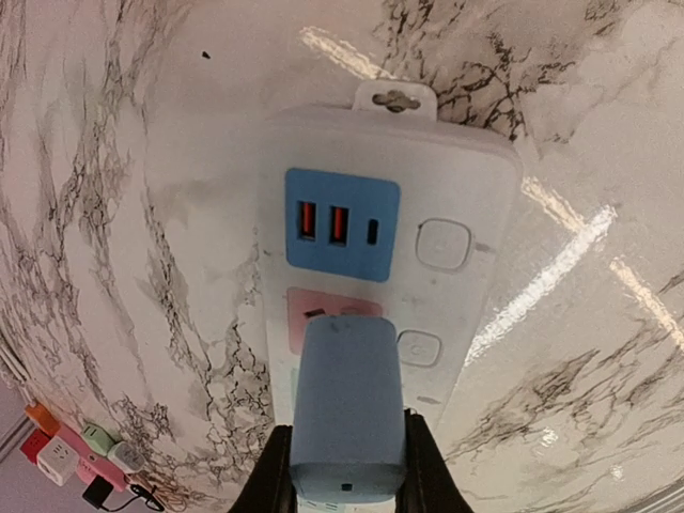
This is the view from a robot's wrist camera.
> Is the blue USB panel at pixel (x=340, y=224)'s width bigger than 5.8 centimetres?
no
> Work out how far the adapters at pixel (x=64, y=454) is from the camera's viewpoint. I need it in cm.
42.5 centimetres
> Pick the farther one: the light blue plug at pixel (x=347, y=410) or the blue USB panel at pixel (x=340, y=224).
the blue USB panel
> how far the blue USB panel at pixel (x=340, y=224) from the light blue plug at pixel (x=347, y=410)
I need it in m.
0.054 metres
